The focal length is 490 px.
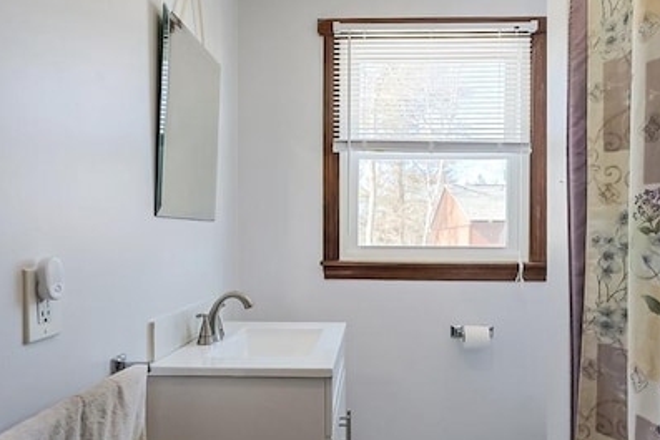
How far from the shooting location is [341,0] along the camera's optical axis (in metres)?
2.21

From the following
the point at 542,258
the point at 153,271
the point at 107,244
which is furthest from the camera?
the point at 542,258

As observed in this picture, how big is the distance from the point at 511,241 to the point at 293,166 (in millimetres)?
1008

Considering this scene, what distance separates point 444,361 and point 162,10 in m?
1.66

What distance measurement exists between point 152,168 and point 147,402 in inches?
23.8

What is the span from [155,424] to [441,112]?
1.64 metres

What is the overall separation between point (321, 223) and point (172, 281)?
848 millimetres

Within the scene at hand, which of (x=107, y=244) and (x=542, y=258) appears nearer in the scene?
(x=107, y=244)

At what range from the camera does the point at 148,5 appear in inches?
53.1

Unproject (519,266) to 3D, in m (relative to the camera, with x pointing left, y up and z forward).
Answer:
(-0.81, -0.20, 2.03)

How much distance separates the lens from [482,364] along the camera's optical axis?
2051mm

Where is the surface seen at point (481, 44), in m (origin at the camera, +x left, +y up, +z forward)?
(-0.66, 0.75, 2.14)

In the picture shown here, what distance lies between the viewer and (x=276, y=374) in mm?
1159

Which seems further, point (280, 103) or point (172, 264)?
point (280, 103)

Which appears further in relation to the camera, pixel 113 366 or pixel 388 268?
pixel 388 268

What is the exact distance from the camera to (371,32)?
2.17 m

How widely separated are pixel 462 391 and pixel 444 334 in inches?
10.3

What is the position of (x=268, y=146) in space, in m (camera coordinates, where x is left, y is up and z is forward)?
(0.26, 0.31, 2.21)

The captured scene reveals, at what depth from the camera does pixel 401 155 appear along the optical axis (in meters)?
2.16

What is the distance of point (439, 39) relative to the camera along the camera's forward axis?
216cm

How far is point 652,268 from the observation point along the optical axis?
61cm

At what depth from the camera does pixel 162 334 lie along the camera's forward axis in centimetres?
133

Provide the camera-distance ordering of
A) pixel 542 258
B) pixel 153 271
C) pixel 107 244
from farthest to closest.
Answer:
pixel 542 258 > pixel 153 271 > pixel 107 244
